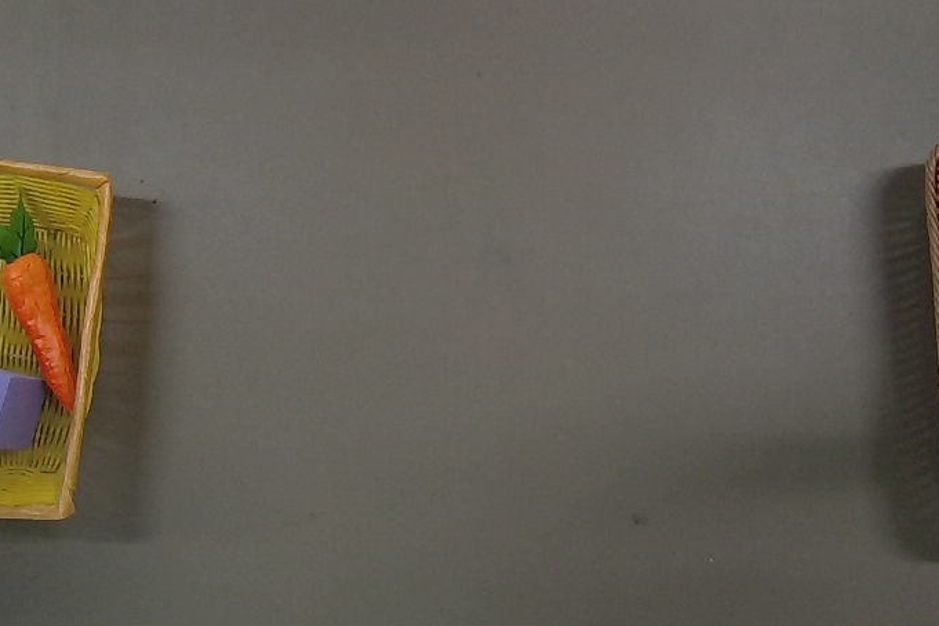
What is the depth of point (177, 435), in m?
0.84
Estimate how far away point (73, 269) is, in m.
0.85
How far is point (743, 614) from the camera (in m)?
0.83
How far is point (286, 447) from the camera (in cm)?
84.3
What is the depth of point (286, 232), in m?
0.86
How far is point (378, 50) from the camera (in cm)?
87.6
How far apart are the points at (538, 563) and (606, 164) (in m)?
0.36
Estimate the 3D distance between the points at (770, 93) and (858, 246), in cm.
16.2
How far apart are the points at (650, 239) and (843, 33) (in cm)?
26.7
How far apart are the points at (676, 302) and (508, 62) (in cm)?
27.0
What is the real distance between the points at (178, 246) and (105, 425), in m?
0.17
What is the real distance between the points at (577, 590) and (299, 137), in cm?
47.9
